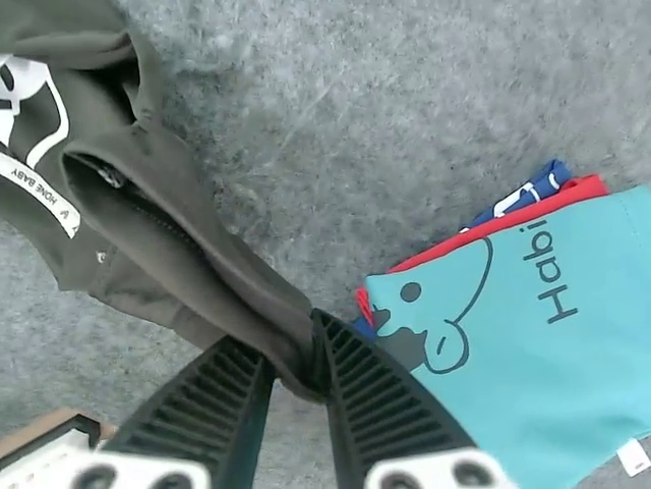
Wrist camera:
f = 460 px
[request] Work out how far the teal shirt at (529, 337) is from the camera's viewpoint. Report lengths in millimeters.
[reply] The depth is 238mm.
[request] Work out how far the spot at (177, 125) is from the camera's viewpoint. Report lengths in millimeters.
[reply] The depth is 245mm.
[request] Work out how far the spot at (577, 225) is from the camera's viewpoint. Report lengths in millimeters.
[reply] The depth is 248mm.
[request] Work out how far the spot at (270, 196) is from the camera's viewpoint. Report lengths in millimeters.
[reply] The depth is 259mm.
